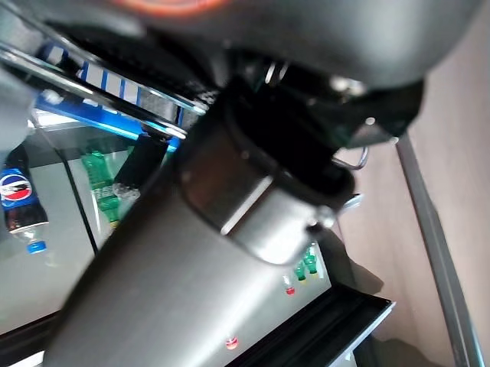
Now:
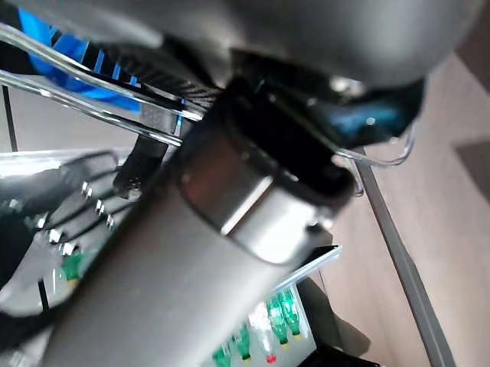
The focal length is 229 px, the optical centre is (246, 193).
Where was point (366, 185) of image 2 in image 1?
hidden
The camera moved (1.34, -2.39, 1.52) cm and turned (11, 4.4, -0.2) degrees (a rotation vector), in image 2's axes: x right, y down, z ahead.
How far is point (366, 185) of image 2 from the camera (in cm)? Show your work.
Match in image 1: hidden, so can't triangulate
Estimated depth ≈ 88.2 cm
